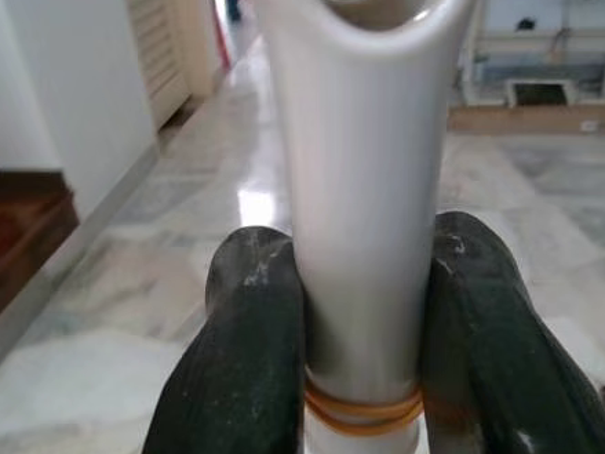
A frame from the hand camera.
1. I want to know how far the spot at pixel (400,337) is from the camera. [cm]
~8.4cm
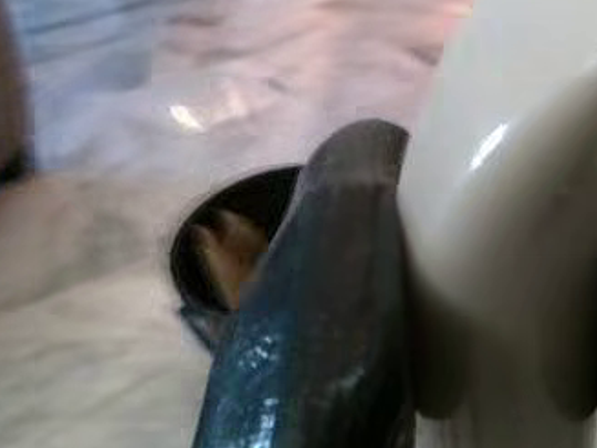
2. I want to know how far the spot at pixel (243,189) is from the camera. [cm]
~99.5cm
